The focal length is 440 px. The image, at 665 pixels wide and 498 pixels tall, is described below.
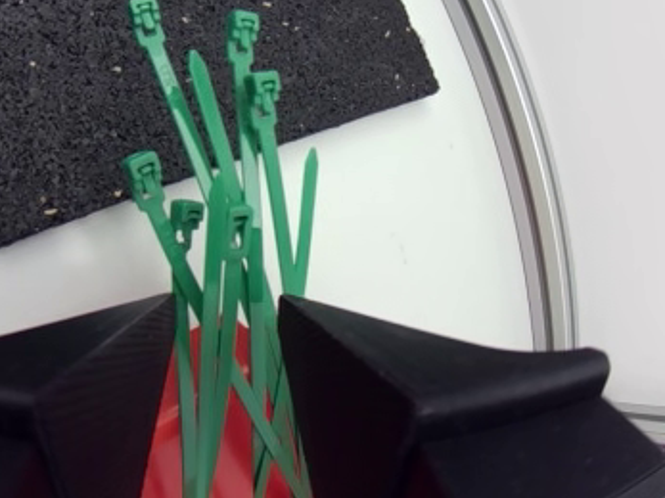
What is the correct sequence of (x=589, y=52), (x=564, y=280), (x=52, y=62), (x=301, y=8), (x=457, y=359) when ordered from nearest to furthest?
(x=457, y=359)
(x=52, y=62)
(x=301, y=8)
(x=589, y=52)
(x=564, y=280)

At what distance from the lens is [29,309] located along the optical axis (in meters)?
0.143

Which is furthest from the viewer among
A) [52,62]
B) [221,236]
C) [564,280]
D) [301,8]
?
[564,280]

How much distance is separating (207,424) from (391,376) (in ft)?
0.291

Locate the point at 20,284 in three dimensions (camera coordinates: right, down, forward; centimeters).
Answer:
(-12.2, 1.8, 14.1)

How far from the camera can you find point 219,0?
0.598 ft

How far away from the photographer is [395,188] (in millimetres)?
271

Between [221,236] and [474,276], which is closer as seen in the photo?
[221,236]

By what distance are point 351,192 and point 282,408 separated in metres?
0.145

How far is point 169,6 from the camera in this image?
0.166 m

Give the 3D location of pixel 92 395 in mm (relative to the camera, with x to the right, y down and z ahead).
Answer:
(-31, 21, 51)

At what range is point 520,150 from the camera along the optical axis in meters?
0.348

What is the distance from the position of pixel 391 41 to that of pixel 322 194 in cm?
11.3

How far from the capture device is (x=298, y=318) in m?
0.088

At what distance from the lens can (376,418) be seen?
0.055 metres

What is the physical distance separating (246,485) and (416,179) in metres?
0.211

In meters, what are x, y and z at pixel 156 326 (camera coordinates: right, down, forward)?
(-0.035, 0.017, 0.082)

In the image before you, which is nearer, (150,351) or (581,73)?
(150,351)

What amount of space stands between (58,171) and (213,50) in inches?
3.58

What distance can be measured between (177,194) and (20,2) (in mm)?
111

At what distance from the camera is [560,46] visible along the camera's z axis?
312 mm

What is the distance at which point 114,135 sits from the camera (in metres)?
0.154
